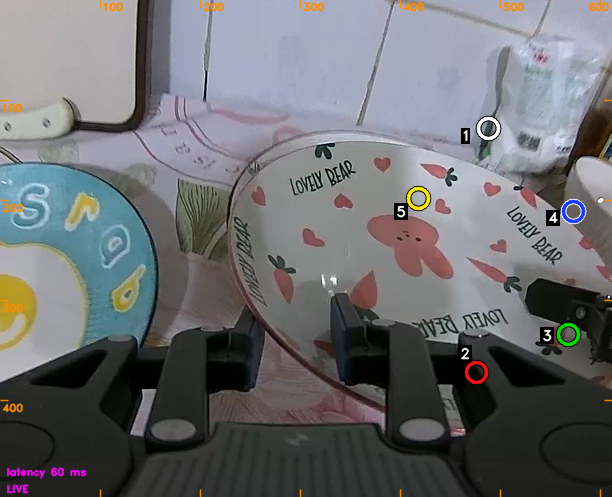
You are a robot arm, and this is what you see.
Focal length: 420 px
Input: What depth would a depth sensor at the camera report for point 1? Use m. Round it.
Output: 0.40
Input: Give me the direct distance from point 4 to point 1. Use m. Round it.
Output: 0.14
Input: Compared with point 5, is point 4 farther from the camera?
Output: yes
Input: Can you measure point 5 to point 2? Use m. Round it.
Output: 0.18
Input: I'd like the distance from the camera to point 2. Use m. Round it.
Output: 0.08
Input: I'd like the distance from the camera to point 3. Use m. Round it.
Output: 0.17
